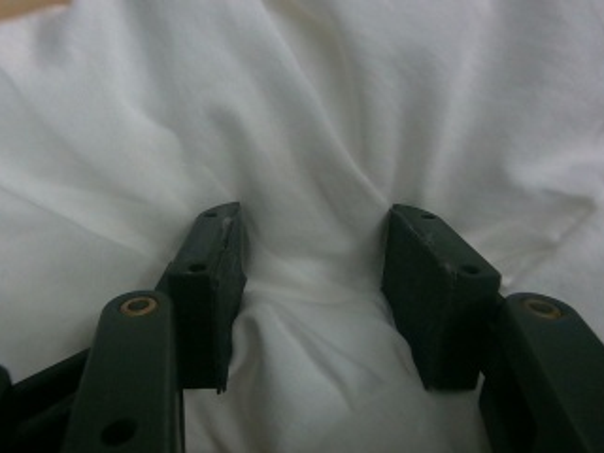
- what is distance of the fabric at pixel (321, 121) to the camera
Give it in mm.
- 123mm
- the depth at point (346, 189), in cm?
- 12.0cm
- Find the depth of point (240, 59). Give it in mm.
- 128mm
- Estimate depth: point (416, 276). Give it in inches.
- 3.6in
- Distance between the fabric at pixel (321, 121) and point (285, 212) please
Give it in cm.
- 2.9cm
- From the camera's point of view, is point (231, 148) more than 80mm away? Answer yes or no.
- yes
